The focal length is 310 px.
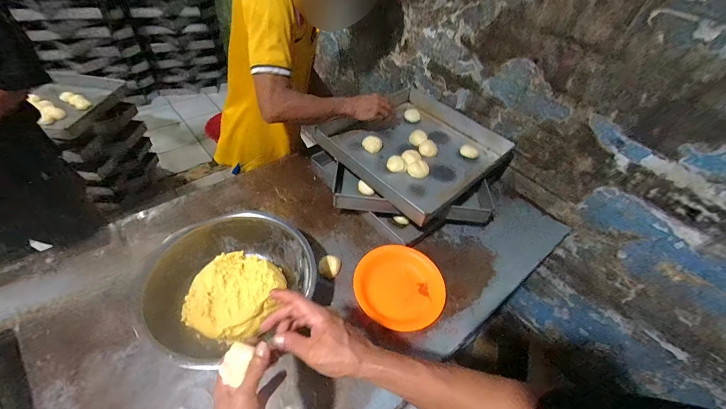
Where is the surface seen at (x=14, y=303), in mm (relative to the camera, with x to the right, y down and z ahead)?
(-772, 220, 688)

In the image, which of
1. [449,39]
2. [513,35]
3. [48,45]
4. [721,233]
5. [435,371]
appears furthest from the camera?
[48,45]

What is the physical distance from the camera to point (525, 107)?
97.7cm

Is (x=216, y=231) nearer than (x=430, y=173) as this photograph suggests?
Yes

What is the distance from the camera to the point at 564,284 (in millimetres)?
1112

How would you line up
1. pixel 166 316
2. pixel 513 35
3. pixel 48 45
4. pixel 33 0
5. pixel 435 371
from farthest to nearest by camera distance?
pixel 48 45 > pixel 33 0 > pixel 513 35 > pixel 166 316 > pixel 435 371

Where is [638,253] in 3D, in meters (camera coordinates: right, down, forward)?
(0.793, 0.142, 0.893)

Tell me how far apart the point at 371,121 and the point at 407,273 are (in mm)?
482

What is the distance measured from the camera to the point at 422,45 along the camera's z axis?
1.172 meters

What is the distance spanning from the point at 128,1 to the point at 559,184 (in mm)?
2757

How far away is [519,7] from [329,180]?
740mm

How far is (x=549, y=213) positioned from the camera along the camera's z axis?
1054 mm

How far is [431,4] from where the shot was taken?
106.0 centimetres

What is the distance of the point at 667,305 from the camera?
0.882 m

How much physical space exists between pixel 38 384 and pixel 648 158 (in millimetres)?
1427

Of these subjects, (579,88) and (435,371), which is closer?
(435,371)

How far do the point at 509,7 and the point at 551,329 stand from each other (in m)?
1.170

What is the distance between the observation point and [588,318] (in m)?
1.098

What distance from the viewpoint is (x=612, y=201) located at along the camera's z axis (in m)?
0.889

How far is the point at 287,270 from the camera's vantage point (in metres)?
0.810

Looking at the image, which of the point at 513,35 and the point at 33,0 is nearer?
the point at 513,35

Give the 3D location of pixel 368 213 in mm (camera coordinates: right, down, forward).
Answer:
(16, 26, 915)

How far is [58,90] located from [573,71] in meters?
2.139
